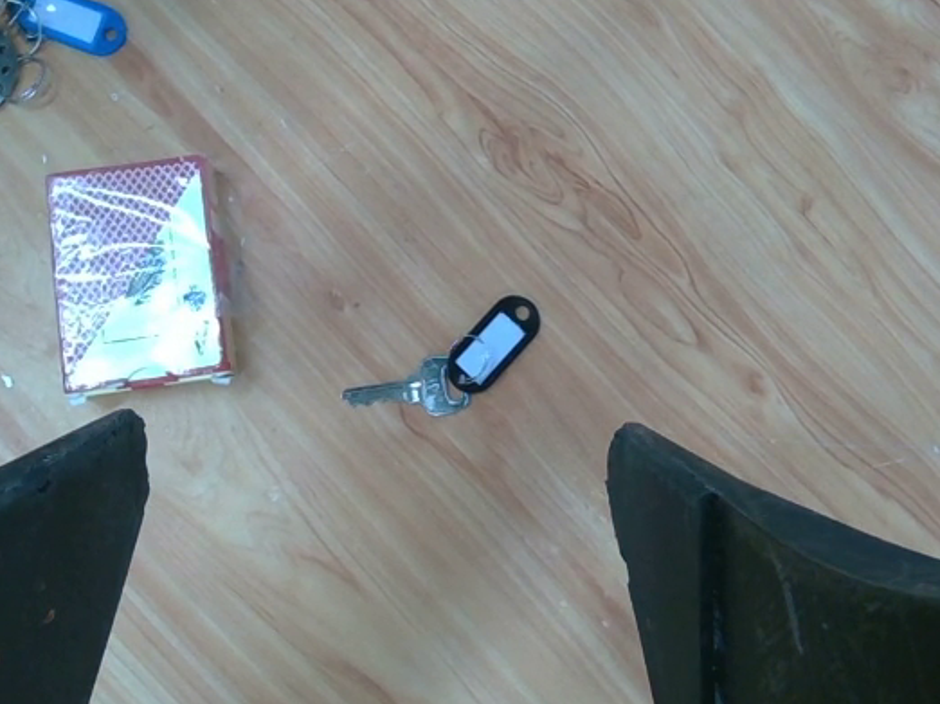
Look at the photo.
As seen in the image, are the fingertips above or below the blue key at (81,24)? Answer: below
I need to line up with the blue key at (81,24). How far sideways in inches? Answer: 5.3 inches to the left
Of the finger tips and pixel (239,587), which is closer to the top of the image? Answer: the finger tips
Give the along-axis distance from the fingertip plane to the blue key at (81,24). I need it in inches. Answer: around 9.2 inches
